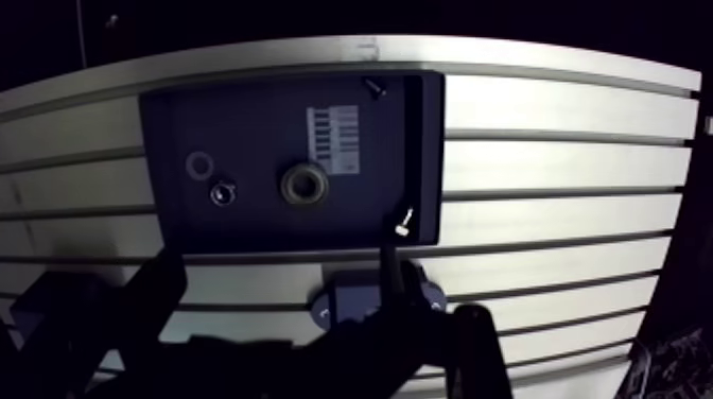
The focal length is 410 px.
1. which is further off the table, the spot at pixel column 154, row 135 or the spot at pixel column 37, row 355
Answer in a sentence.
It's the spot at pixel column 37, row 355.
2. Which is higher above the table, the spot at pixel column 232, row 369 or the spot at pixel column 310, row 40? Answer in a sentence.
The spot at pixel column 232, row 369 is higher.
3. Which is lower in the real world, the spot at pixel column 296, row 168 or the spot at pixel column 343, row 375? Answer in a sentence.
The spot at pixel column 296, row 168 is lower.
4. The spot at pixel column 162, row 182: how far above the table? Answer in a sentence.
Its height is 2.5 cm.
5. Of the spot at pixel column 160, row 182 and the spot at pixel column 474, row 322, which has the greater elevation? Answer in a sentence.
It's the spot at pixel column 474, row 322.
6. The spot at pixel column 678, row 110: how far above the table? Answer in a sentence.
Its height is 0.0 cm.
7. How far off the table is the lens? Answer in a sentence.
It's 29.2 cm up.
